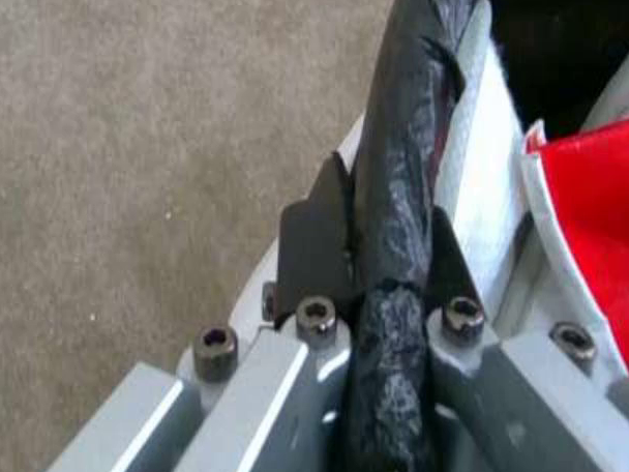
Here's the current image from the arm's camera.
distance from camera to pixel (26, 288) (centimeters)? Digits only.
43.6
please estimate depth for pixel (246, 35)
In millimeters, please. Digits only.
584
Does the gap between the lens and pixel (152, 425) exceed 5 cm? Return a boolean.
true
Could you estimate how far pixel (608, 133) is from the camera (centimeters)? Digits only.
14.4
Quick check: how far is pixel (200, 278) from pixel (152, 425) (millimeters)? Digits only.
411
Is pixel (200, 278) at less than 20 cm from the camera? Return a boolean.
false
